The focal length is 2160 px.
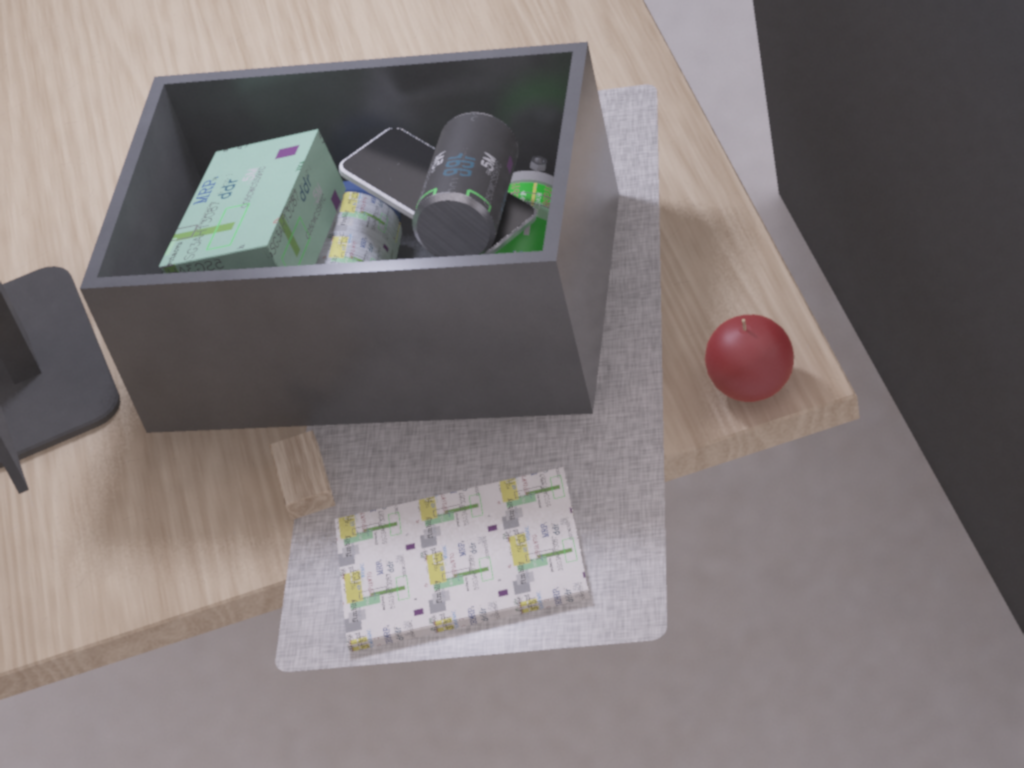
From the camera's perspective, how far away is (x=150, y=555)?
67.45 inches

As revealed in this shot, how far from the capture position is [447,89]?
71.68 inches

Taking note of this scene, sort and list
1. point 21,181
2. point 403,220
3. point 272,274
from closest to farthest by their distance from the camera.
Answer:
point 272,274 < point 403,220 < point 21,181

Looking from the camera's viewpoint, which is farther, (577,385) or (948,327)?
(948,327)

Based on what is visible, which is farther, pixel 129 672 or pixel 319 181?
pixel 129 672

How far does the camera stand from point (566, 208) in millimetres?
1656

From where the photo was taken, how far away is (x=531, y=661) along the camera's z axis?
274.2 cm

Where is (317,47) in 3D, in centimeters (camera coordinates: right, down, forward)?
(-19.2, -33.3, 213.6)

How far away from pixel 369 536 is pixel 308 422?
0.147m

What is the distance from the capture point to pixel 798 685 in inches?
103.93

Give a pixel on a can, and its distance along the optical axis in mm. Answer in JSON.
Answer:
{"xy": [466, 186], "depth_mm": 1675}

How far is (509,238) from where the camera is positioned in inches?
69.01

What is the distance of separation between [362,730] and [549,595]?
3.855ft

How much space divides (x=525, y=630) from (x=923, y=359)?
47.98 inches

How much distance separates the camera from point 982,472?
101.21 inches

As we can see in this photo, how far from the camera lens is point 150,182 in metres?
1.812

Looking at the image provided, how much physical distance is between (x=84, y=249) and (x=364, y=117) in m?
0.318

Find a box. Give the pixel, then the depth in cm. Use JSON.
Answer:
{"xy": [259, 208], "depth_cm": 173.9}

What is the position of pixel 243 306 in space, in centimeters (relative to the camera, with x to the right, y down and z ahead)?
(-20.9, -6.0, 168.1)
